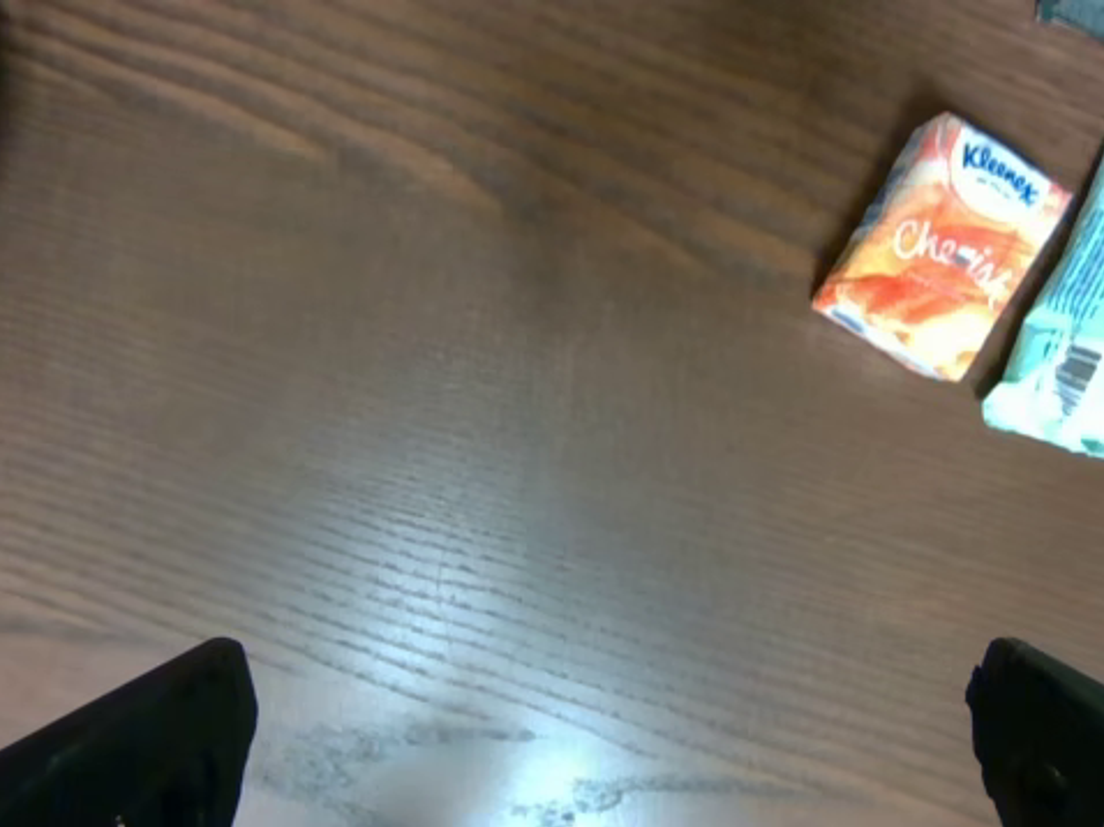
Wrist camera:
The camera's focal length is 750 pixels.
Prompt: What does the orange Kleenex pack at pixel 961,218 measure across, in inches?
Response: 2.1

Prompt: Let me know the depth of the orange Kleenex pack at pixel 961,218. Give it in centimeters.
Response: 24.0

